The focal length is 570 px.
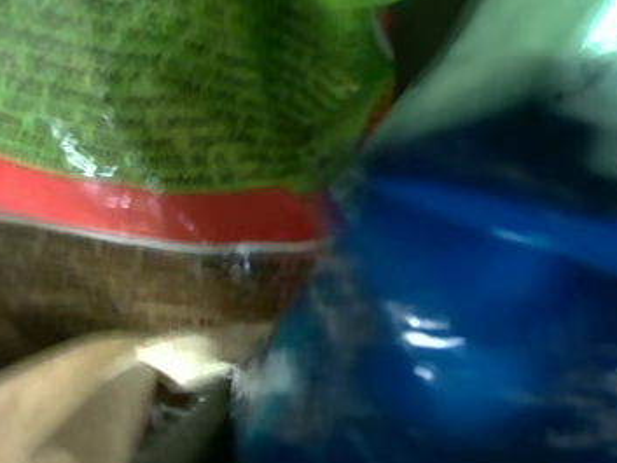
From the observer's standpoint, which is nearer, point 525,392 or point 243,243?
point 525,392

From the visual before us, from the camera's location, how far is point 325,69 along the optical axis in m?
0.132

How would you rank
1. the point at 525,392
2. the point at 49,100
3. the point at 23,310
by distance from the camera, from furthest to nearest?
the point at 23,310 → the point at 49,100 → the point at 525,392

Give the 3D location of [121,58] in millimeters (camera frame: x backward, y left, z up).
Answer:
(-127, 40, 37)

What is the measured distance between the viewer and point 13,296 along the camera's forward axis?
15.2cm

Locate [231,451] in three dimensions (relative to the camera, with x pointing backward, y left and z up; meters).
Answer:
(-0.082, 0.010, -0.030)

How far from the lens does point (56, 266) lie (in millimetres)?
147

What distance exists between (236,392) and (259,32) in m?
0.081

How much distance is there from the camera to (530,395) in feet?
0.244

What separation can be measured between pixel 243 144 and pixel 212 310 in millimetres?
42

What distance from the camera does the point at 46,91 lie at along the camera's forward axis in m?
0.130

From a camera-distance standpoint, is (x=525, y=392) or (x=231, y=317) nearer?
(x=525, y=392)

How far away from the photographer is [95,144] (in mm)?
134

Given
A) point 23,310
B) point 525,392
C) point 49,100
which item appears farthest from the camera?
point 23,310

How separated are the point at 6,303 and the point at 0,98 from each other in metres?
0.052

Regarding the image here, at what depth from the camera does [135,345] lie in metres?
0.154

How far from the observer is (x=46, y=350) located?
0.160 metres

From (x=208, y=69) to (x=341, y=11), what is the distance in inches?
1.29

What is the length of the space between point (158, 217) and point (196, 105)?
0.028 meters

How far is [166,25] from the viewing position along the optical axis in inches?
4.95

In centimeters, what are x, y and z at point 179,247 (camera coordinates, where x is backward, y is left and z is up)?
(-14.2, 3.0, -0.4)

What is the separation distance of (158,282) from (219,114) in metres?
0.044
